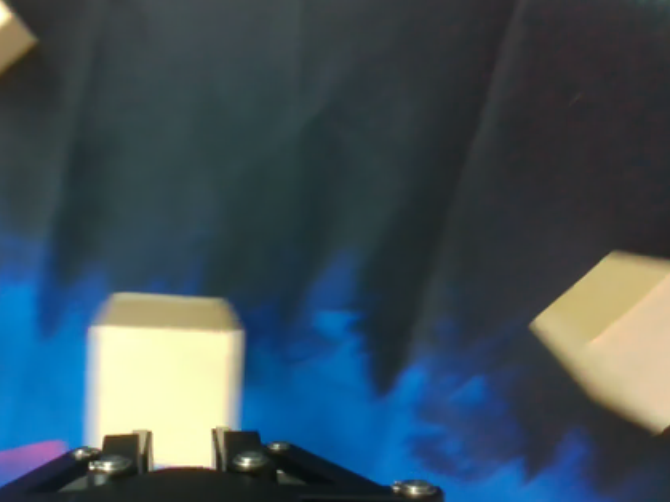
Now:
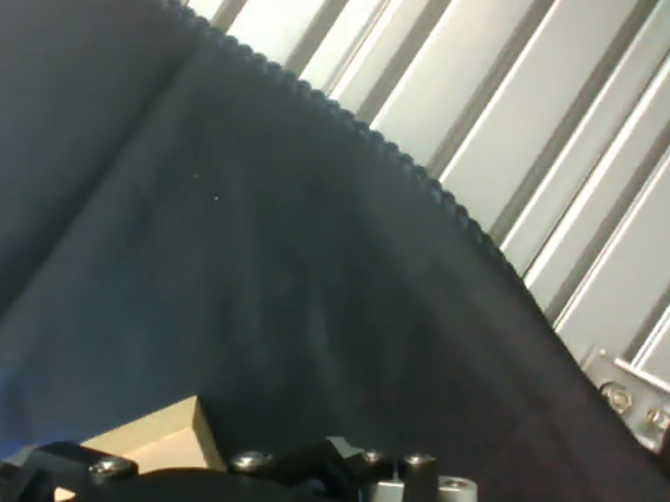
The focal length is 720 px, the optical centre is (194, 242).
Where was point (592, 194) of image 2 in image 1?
out of view
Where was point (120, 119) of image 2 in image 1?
[482, 57]
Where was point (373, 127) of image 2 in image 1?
out of view
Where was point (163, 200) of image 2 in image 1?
[537, 110]
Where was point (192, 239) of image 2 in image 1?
[570, 132]
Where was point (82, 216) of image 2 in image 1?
[476, 146]
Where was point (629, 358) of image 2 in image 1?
out of view
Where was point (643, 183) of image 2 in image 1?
out of view
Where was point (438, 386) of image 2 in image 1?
out of view
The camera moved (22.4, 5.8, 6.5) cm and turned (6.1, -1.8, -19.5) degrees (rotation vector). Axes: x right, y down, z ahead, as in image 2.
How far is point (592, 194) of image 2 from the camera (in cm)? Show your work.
Same point in image 1: out of view, so can't triangulate
Depth ~ 32.8 cm
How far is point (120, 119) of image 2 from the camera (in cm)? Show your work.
Same point in image 1: (482, 57)
Lens distortion: small
Corrected for the turn = (482, 57) rotated by (-6.1, 1.8, 19.5) degrees = (537, 243)
Disparity in x = 537 - 120 = 417 px
Pixels from centre = 537 - 194 = 343 px
Depth = (focal length * move right - pixels from centre * move ahead) / disparity = (720 * 22.4 - 343 * 6.5) / 417 = (16128 - 2229.5) / 417 = 13898.5 / 417 = 33.3 cm
